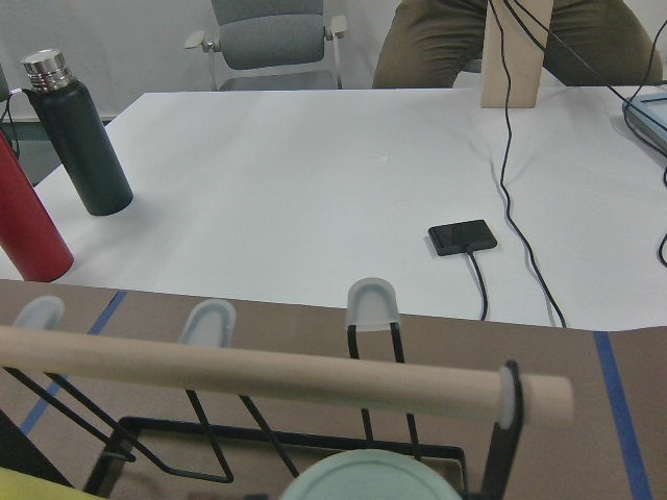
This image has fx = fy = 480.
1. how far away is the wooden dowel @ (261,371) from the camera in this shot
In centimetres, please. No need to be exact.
15 cm
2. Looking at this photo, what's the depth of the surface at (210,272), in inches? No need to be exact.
24 in
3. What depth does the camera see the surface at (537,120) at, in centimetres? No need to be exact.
82 cm
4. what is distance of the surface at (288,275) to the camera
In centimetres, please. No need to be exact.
59 cm
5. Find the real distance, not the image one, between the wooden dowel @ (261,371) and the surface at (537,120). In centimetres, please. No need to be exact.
81 cm
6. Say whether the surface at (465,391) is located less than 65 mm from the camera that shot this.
no
